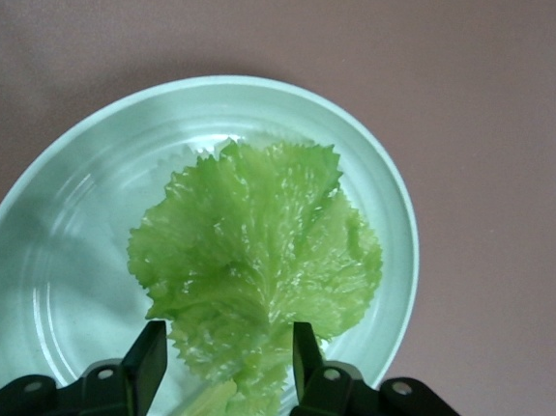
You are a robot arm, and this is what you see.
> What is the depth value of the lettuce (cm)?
15.9 cm
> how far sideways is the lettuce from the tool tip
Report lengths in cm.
right by 1.2 cm
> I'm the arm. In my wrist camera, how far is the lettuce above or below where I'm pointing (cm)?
up by 4.0 cm
